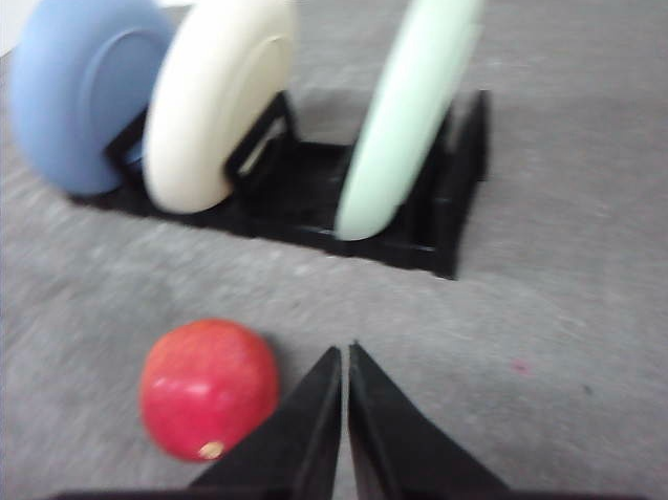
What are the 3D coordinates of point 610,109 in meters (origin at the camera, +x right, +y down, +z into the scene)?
(0.245, -0.124, 0.416)

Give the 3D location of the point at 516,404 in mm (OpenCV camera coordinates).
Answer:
(105, 89, 273)

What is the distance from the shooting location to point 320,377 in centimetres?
10.5

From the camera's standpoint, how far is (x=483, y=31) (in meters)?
0.548

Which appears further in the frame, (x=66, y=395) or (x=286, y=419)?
(x=66, y=395)

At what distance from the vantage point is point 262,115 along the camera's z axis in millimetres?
388

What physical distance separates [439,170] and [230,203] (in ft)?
0.599

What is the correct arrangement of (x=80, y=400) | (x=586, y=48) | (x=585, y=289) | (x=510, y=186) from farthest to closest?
(x=586, y=48)
(x=510, y=186)
(x=80, y=400)
(x=585, y=289)

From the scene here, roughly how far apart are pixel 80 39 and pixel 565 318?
0.383m

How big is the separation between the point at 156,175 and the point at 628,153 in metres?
0.362

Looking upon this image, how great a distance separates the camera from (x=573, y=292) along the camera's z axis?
1.018ft

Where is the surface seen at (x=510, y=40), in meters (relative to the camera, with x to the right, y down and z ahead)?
(0.195, -0.232, 0.523)

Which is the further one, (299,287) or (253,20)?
(299,287)

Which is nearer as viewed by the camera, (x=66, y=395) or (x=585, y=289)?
(x=585, y=289)

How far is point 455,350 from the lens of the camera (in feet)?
0.992

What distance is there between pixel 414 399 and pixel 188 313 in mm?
187

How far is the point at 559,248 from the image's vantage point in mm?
335

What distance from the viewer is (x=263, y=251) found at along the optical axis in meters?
0.398

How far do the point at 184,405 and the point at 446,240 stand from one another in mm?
185

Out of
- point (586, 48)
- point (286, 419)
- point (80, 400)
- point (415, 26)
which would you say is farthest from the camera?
point (586, 48)

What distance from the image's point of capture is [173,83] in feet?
0.963

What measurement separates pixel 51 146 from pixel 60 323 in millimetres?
142

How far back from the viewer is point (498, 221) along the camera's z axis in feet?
1.189
